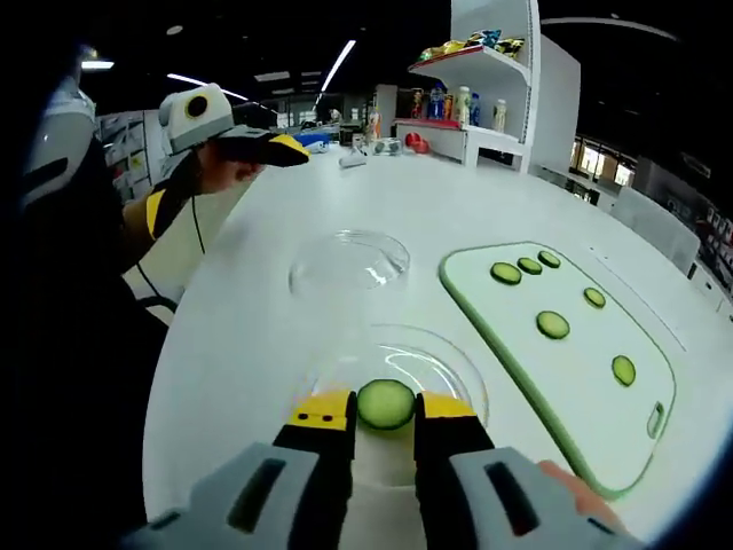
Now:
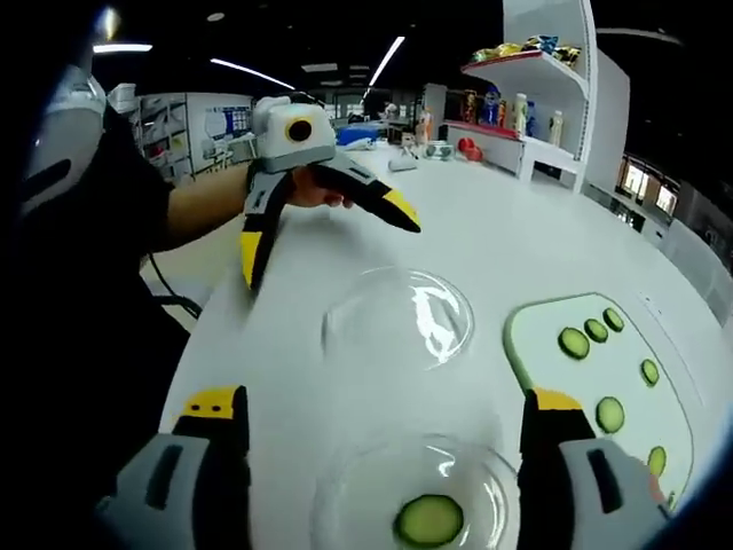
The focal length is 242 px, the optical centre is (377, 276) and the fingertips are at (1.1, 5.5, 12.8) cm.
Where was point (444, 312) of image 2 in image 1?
[384, 255]
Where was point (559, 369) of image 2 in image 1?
[491, 291]
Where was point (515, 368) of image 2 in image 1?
[450, 291]
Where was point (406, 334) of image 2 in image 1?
[354, 271]
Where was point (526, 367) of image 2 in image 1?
[459, 290]
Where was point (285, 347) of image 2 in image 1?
[260, 293]
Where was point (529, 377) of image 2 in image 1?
[463, 296]
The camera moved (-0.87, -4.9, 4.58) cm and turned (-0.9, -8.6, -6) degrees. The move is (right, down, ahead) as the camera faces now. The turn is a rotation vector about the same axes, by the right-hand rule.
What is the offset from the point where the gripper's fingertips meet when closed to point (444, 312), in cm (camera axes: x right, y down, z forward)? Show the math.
Same point in image 1: (384, 255)
Lens distortion: small
With the camera's turn undone = (384, 255) rotated by (0.9, 8.6, 6) degrees = (423, 254)
Parallax in y = 254 - 312 = -58 px
Pixels from centre = 254 - 276 = -22 px
Depth = (focal length · move down - pixels from centre · move ahead) / parallax = (242 · (-4.9) - (-22) · 4.58) / (-58) = (-1185.8 - (-100.76)) / (-58) = -1085.04 / (-58) = 18.7 cm
Right of the camera ≈ 5.4 cm
Down from the camera ≈ 2.9 cm
From the fingertips = (right, down, depth) - fingertips = (5.4, 2.9, 18.7) - (1.1, 5.5, 12.8) = (4.3, -2.6, 5.9) cm
Between the fingers? no
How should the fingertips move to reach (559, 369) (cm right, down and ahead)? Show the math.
Same point in image 1: (491, 291)
Lens distortion: too large to triangulate
Estimated depth ≈ 13.3 cm
Right of the camera ≈ 13.6 cm
Down from the camera ≈ 7.0 cm
From the fingertips = (right, down, depth) - fingertips = (13.6, 7.0, 13.3) - (1.1, 5.5, 12.8) = (12.5, 1.5, 0.5) cm
Between the fingers? no
